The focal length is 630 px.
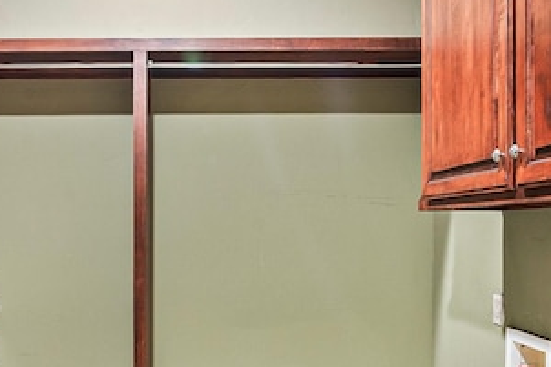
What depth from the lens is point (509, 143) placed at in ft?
5.43

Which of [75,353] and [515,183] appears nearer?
[515,183]

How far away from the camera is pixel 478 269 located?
8.69 feet

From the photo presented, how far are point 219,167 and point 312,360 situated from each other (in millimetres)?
1042

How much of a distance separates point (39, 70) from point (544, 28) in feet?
7.33

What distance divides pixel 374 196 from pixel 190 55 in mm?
1134

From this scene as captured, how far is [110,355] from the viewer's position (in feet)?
9.68

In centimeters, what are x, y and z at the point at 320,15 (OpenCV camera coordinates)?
(20, -81, 314)

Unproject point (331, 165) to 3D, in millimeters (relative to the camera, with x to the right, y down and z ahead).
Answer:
(261, -84, 3121)

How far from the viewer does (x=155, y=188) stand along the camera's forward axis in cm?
300

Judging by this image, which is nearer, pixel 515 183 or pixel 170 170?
pixel 515 183

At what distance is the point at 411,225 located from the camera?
3.15 meters

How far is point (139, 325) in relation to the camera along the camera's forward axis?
2564 millimetres

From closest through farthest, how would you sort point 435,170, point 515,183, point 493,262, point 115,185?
point 515,183
point 435,170
point 493,262
point 115,185

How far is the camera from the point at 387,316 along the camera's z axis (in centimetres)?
311

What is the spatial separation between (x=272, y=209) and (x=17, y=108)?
1333mm

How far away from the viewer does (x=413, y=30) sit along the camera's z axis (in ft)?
10.5

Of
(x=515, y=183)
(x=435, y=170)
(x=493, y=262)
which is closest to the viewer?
(x=515, y=183)

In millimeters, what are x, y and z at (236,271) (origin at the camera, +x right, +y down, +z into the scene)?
(-196, 429, 3042)

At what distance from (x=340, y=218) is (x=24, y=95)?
1.64 meters

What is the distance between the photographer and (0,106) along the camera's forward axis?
295cm

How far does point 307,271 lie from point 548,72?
177cm

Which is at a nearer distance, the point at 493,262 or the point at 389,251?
the point at 493,262
